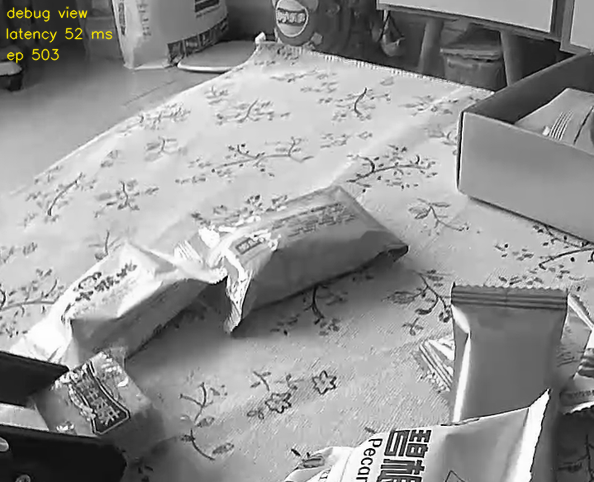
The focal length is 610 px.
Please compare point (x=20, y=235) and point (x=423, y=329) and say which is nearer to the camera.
point (x=423, y=329)
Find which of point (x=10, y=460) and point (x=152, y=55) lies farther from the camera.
point (x=152, y=55)
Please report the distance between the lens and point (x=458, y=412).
about 18 cm
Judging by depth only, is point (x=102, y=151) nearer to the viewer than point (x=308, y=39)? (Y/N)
Y
